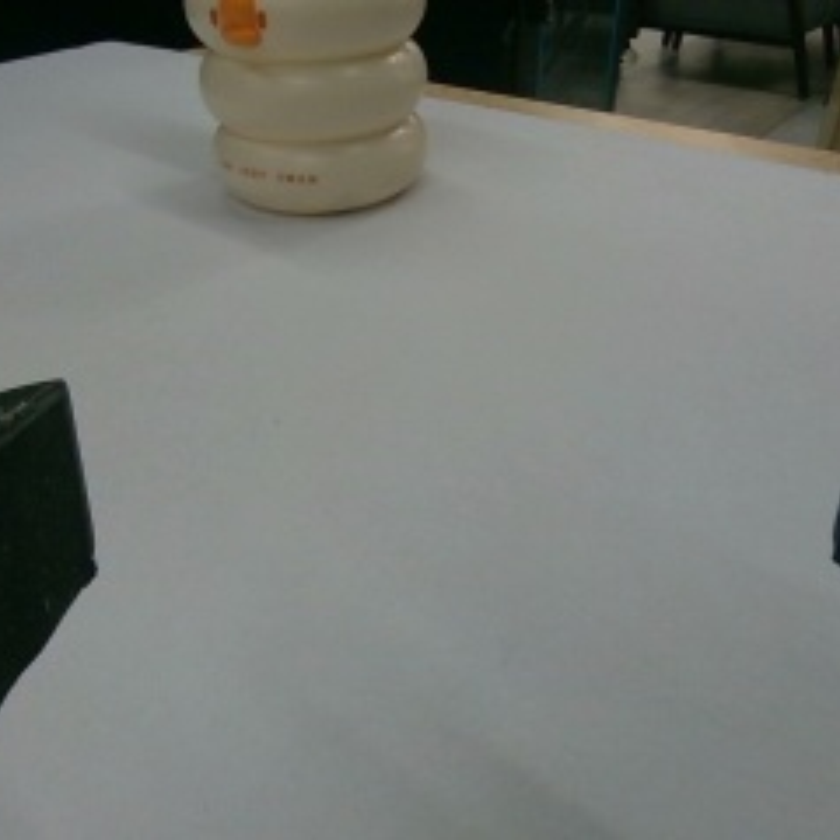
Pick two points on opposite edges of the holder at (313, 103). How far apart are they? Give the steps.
Physical size ≈ 9.0 cm
Opposite edges: (208, 108), (414, 108)
Size in the image = 414 - 208 = 206 px
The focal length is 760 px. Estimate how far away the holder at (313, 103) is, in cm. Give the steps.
Depth = focal length * physical size / size in the image = 760 * 9.0 / 206 = 33.2 cm
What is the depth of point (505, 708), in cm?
15.0
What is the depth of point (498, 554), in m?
0.18
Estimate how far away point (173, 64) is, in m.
0.59
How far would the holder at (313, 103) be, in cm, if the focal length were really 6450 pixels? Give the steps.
Depth = focal length * physical size / size in the image = 6450 * 9.0 / 206 = 281.8 cm
